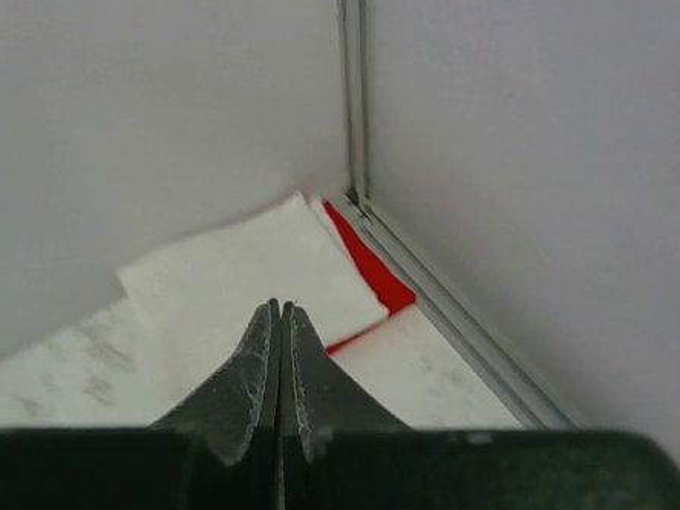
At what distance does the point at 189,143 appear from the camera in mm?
651

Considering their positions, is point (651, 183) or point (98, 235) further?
point (98, 235)

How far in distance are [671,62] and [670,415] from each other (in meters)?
0.317

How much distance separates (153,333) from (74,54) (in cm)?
31.2

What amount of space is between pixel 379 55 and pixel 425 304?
29.5 centimetres

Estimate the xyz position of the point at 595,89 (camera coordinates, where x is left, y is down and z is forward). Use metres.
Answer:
(-0.185, -0.121, 0.447)

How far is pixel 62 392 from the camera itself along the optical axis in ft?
2.218

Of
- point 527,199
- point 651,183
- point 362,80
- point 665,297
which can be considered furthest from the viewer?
point 362,80

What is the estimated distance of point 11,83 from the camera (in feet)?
1.621

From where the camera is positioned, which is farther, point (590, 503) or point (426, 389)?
point (426, 389)

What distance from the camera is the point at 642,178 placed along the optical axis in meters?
0.450

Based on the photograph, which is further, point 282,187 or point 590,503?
point 282,187

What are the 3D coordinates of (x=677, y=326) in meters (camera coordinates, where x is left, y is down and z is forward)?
(-0.263, 0.056, 0.491)

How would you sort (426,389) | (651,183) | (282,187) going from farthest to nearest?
1. (282,187)
2. (426,389)
3. (651,183)

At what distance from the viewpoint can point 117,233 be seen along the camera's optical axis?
0.678m

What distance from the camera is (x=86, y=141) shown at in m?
0.575

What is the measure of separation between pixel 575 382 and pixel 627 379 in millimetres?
81

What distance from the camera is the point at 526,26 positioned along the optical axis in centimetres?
47.4

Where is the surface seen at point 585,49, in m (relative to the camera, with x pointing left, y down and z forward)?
(-0.175, -0.147, 0.438)

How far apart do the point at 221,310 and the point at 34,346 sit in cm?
25.3

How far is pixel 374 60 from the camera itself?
2.246 feet

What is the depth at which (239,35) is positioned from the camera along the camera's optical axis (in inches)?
23.44
